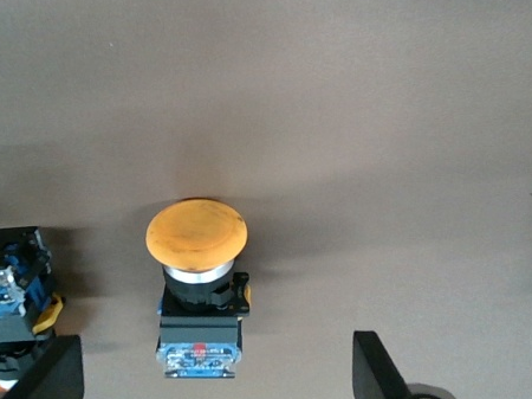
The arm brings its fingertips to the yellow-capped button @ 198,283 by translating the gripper 1.0 cm to the left, 1.7 cm up and 1.4 cm forward.
